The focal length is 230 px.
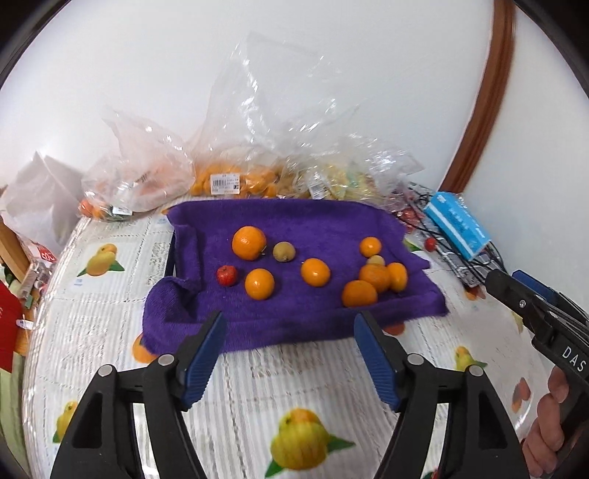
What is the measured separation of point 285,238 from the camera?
33.1 cm

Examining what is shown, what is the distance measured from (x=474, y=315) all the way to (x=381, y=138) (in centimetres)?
43.4

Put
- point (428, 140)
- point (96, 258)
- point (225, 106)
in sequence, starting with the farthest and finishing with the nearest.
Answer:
1. point (428, 140)
2. point (96, 258)
3. point (225, 106)

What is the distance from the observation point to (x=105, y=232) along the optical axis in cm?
28.4

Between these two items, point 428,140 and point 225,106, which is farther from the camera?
point 428,140

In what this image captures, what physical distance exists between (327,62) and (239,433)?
0.468 meters

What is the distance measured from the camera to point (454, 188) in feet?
1.810

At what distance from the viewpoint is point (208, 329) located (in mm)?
92

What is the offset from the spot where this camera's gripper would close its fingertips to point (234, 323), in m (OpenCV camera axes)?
(-0.051, 0.027, 0.065)

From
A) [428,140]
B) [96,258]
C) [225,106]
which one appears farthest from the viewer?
[428,140]

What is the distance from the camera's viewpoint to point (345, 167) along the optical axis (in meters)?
0.339

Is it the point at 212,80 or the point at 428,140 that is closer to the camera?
the point at 212,80

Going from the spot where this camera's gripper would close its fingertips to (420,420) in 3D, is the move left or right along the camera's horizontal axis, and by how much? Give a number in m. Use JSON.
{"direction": "right", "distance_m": 0.037}

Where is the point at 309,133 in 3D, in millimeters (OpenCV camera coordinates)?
(29, -186, 308)

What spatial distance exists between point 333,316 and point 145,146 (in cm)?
31.2

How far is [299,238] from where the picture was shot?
13.23 inches

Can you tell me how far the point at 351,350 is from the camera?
228 millimetres

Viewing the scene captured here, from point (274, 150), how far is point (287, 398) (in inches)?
13.45

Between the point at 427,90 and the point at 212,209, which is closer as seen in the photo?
the point at 212,209

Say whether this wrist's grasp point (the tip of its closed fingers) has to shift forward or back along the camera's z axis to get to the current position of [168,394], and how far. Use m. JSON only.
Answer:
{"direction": "back", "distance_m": 0.076}

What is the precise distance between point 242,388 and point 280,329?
0.070 m

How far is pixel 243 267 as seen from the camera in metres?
0.280

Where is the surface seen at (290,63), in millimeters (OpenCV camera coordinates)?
(0, -277, 239)

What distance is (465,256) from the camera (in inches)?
14.18

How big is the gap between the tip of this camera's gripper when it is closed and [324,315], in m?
0.091

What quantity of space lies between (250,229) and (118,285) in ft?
0.632

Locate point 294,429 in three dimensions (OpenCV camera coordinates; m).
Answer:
(0.004, 0.157, 0.160)
